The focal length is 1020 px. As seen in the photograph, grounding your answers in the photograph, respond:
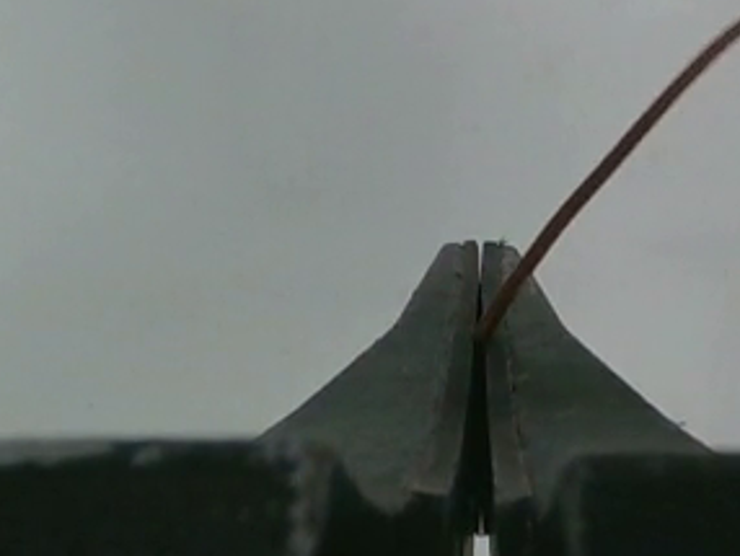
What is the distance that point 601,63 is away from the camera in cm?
35.2

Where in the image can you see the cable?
(658, 107)

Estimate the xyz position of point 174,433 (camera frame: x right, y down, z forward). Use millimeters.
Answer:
(-56, 44, 309)

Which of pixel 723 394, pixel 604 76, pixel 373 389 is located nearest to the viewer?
pixel 373 389

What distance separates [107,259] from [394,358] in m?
0.212

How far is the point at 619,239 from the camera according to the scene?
361mm

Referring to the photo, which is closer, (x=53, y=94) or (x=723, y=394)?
(x=53, y=94)

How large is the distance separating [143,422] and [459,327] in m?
0.215

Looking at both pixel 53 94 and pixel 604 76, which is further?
pixel 604 76

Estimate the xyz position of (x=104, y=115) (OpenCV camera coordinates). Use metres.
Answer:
(-0.076, -0.047, 0.294)

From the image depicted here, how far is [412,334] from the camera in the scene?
0.353 feet

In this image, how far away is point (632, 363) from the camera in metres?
0.367

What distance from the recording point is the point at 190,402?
0.310m

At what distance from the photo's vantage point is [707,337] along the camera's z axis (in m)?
0.380

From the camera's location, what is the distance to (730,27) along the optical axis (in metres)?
0.373

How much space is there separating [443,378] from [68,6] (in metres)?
0.231

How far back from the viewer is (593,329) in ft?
1.181

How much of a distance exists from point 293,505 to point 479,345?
0.069 metres
